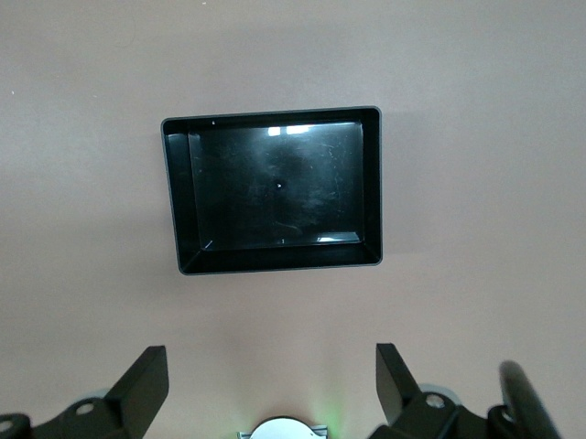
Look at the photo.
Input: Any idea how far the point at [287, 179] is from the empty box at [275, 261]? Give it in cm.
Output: Around 14.6cm.
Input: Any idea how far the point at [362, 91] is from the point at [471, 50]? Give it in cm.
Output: Around 19.0cm.
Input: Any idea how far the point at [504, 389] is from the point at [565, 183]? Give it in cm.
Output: Around 60.3cm.
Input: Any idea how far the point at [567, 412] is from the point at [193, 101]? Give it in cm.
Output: Around 94.7cm.
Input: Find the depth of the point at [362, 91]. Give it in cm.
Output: Around 59.7cm.
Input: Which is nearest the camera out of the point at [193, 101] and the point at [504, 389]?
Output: The point at [504, 389].
